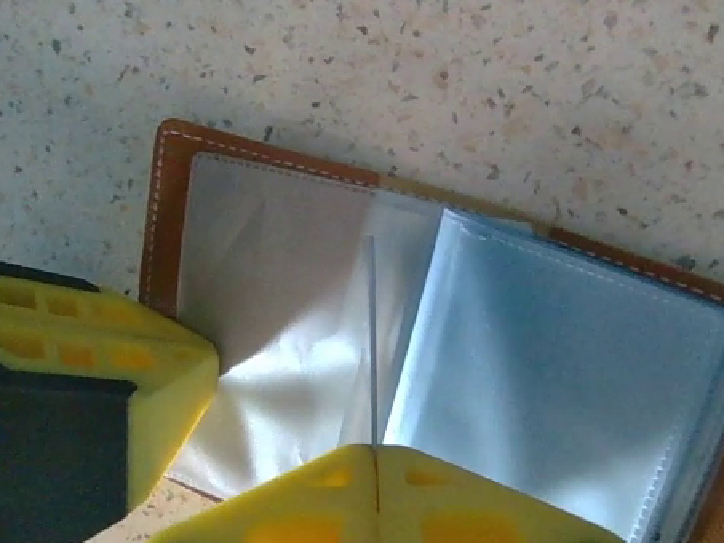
Operator: Which is further off, the point at 171,254 or the point at 648,232?
Robot: The point at 171,254.
Operator: what depth is the point at 385,240 at
(Unit: metres) Roughly is fine.
Robot: About 0.15 meters.
Operator: is the point at 563,427 closer than 0.3 meters to the camera
(yes/no)
Robot: Yes.
Operator: Estimate the camera's range to the point at 278,317. (Unit: metres) Roughly is fine.
Robot: About 0.16 meters.
Operator: At what distance from the camera does the point at 453,352 appear, in metres? Roughly is fine.
Robot: About 0.14 meters.
Operator: depth from camera for the point at 437,142
(Unit: metres) Roughly is fine.
Robot: About 0.15 meters.
Operator: Determine the distance from the point at 278,317 to the point at 385,240. (Unit: metres) Roughly is fine.
Robot: About 0.04 meters.
Operator: Tell me how far it is between the point at 453,352 and the point at 648,232. (Unit: metres) Roughly is fine.
Robot: About 0.05 meters.
